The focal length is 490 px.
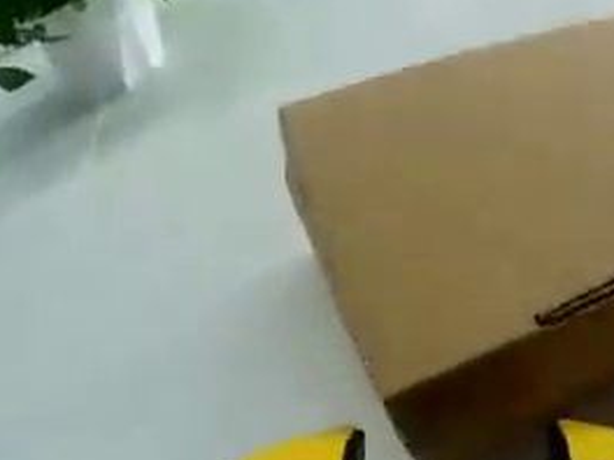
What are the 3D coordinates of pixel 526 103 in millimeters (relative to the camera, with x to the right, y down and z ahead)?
(80, -48, 166)

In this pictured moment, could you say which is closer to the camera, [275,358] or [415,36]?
[275,358]

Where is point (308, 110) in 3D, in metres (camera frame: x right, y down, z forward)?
(-0.001, -0.049, 0.202)

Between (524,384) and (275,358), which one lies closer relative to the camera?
(524,384)

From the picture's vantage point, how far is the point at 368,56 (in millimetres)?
433

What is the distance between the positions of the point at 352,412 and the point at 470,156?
0.13 meters

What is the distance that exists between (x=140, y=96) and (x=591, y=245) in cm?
50.1

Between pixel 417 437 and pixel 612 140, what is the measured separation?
11.7 centimetres

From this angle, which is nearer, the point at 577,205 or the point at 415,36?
the point at 577,205

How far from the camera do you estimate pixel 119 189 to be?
395 millimetres

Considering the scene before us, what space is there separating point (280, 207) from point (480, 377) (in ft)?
0.73

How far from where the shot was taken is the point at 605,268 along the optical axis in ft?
0.36

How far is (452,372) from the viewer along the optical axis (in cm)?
10.5

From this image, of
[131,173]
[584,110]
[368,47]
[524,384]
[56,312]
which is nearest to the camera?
[524,384]

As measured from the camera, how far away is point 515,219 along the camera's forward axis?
5.07 inches

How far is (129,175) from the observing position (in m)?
0.41

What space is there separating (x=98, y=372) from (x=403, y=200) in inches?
8.78

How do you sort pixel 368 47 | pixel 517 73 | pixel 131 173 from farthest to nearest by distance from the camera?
pixel 368 47 > pixel 131 173 > pixel 517 73

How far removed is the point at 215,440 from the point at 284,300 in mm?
85

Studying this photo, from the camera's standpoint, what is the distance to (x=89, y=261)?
1.126 feet

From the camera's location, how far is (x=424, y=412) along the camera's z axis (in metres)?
0.11

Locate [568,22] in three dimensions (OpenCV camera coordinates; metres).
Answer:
(0.246, -0.209, 0.401)

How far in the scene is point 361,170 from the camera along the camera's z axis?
16.3 cm
